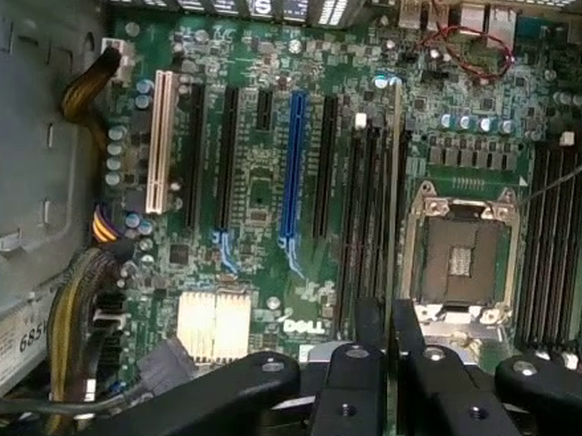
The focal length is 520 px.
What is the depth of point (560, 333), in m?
0.363
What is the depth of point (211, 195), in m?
0.334
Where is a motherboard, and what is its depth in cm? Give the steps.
Pixel: (296, 171)
Endpoints: (102, 197), (564, 197)
Span in pixels = 564 − 102 = 462 px
Real span ≈ 30.4 cm
Distance from the camera = focal length × real span / span in pixels = 520 × 30.4 / 462 = 34.2 cm
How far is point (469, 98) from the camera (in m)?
0.347
